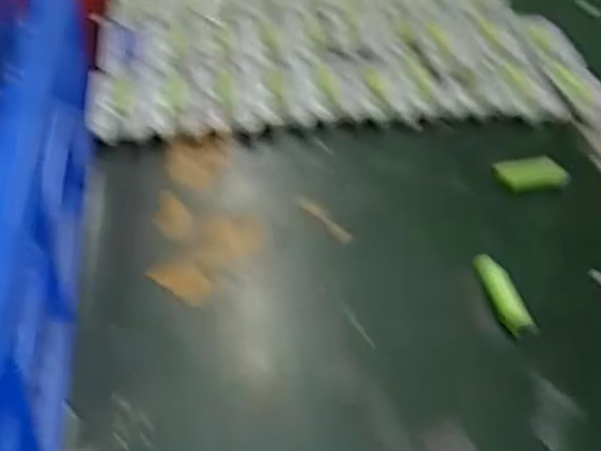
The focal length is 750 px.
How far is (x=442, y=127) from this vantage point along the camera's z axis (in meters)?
0.641

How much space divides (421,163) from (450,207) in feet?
0.186

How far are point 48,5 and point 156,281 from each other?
31.3 centimetres

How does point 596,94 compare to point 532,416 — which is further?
point 596,94

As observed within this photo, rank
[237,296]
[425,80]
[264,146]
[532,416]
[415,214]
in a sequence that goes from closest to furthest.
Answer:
[532,416]
[237,296]
[415,214]
[264,146]
[425,80]

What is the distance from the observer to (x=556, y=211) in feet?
1.857

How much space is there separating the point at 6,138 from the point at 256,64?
0.826ft

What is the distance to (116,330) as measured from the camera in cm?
44.8

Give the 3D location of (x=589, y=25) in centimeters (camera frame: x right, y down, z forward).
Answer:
(28.9, -20.1, 76.0)

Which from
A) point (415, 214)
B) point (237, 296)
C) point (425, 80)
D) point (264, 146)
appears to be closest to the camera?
point (237, 296)

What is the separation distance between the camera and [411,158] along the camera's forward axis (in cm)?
60.1

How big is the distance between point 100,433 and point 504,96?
451 mm

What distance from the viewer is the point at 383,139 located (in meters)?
0.620

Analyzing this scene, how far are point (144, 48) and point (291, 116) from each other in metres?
0.196

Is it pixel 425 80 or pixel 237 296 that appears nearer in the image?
pixel 237 296

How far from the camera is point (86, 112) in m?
0.619

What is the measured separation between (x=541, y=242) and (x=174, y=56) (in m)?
0.388

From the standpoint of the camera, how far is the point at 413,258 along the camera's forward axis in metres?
0.505

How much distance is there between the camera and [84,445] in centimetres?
38.5

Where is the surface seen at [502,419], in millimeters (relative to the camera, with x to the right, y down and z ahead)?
(110, 106, 415)

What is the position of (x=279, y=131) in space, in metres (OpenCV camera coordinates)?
(-0.017, -0.079, 0.630)

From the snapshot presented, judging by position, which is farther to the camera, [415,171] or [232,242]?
[415,171]

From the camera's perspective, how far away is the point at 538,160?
0.596 metres
